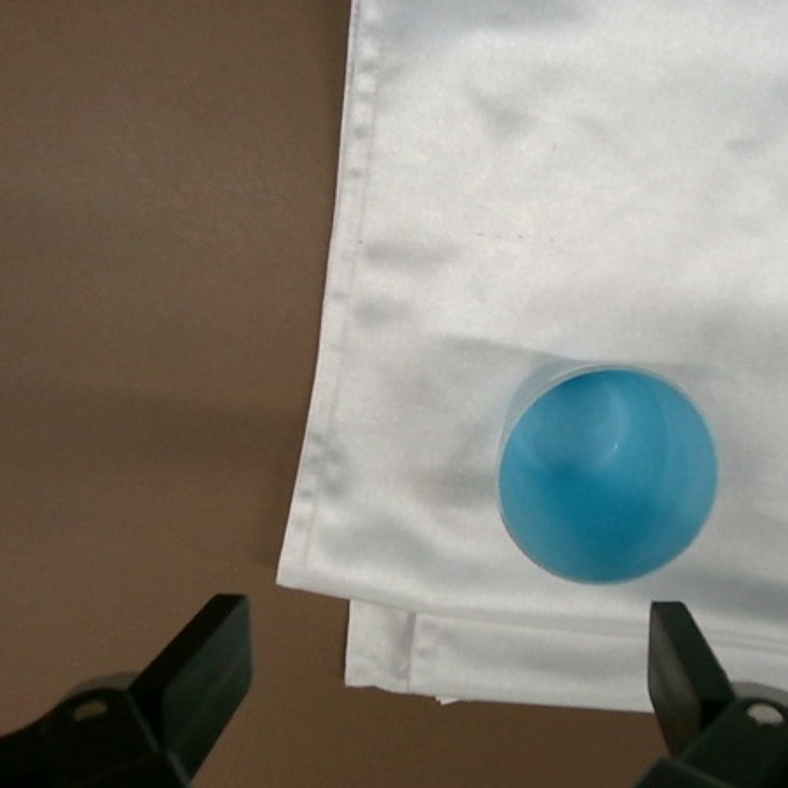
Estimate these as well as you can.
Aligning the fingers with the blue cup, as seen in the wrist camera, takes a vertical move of 1.0cm up.
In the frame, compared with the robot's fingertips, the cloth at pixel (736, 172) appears higher.
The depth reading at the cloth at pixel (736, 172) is 29.5cm.
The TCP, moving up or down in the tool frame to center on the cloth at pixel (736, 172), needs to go 13.8cm up.
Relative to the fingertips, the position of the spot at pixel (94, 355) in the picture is higher.
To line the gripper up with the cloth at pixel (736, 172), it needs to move 11.6cm right.
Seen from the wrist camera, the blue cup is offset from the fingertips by 6.1cm right.
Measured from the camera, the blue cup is 30.9cm away.
